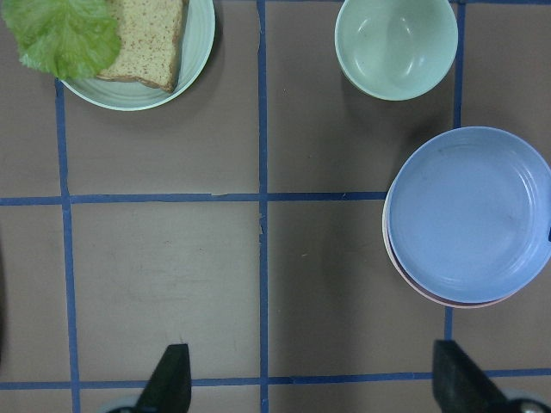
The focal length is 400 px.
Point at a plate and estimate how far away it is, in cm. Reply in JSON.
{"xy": [469, 198], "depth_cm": 50.3}
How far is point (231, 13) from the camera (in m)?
0.48
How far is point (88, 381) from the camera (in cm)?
51.1
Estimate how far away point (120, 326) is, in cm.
50.6
